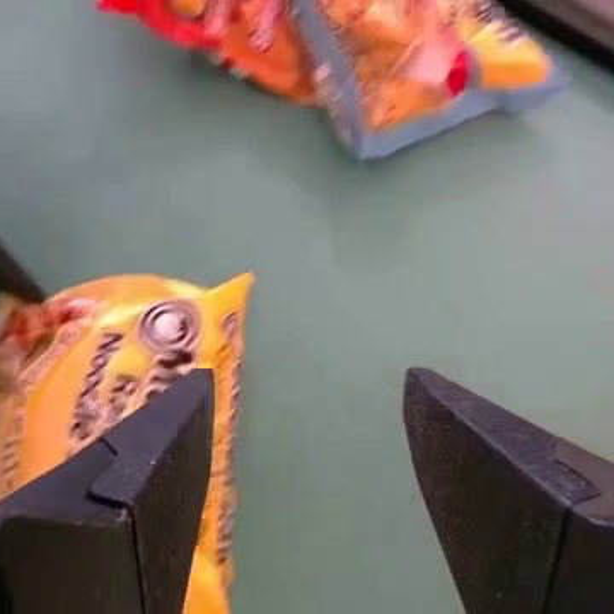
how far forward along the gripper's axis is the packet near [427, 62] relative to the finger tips The packet near [427, 62] is 0.166 meters ahead.
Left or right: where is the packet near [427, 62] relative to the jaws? The packet near [427, 62]? right.
